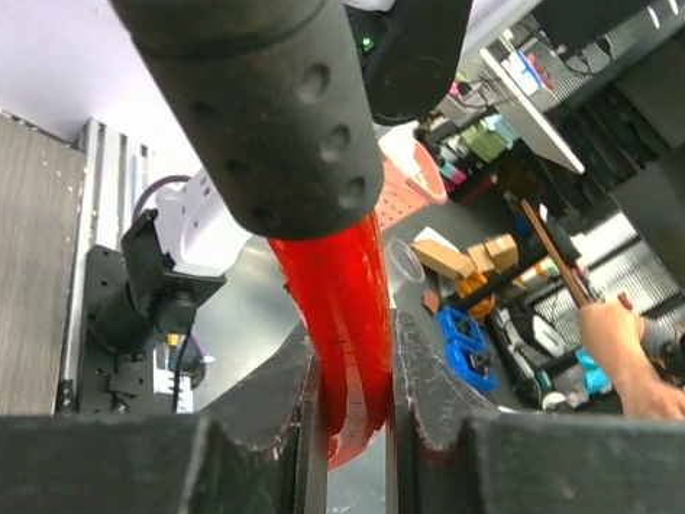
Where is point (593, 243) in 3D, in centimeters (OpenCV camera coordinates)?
(173.9, -9.1, 387.3)

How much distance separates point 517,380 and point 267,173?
12.429ft

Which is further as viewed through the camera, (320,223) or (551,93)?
(551,93)

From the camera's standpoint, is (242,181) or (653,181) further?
(653,181)

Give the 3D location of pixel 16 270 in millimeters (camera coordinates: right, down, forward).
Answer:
(-295, 12, 522)

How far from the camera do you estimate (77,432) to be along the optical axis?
3.5 cm

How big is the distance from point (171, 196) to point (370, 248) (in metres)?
0.411

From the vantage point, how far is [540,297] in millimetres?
3851

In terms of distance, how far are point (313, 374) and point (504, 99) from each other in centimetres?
96.7

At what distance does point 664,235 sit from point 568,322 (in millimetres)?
846

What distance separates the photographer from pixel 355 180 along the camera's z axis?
0.064m

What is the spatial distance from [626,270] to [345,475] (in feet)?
11.851

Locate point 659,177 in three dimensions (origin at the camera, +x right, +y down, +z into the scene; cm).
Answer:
(221.8, -55.7, 387.0)

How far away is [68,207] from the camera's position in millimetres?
612

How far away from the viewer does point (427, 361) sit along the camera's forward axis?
0.104m

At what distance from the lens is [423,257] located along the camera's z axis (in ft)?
11.641

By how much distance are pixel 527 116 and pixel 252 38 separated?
40.18 inches

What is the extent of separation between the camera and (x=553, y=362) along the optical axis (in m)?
3.608

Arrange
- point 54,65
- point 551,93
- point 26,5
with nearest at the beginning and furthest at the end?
point 26,5 → point 54,65 → point 551,93

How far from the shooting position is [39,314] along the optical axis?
0.513 meters

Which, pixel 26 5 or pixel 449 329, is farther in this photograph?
pixel 449 329

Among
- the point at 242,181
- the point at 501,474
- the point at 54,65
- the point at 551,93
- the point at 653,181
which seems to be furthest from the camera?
the point at 551,93

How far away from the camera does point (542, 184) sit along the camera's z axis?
4.610 meters
